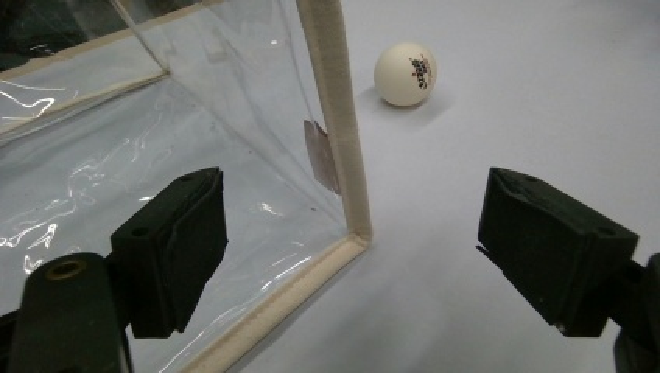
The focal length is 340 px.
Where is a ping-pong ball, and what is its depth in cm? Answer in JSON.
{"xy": [407, 66], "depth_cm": 20.3}
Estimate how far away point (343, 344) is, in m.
0.128
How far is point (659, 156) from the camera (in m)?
0.180
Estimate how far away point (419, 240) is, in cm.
15.7
